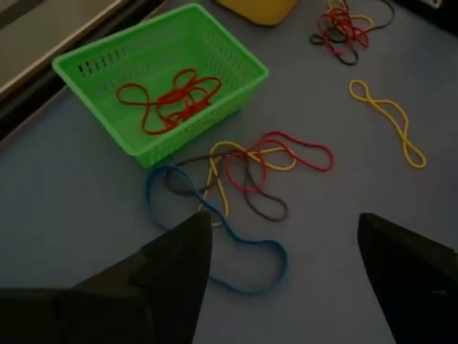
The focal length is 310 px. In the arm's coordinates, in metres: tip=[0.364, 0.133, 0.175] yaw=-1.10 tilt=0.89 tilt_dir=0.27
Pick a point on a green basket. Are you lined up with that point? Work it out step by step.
Green basket: at (180, 41)
Spot straight below the gripper: (224, 298)
Gap right in the picture ~ -0.066 m
Gap up in the picture ~ 0.247 m
Picture right, in the arm's axes = (cos(yaw), sin(yaw)) = (cos(-1.10), sin(-1.10)) = (0.454, -0.891)
Picture up, in the arm's axes = (-sin(yaw), cos(yaw)) = (0.891, 0.454)
Move = gap right * picture right + gap up * picture up = -0.066 * (0.454, -0.891) + 0.247 * (0.891, 0.454) = (0.190, 0.171) m
Target = tip + move = (0.364, 0.133) + (0.190, 0.171) = (0.554, 0.304) m
Distance to move = sqrt(0.190**2 + 0.171**2) = 0.256 m
Lined up (within 0.02 m)? 0.256 >= 0.02, so no
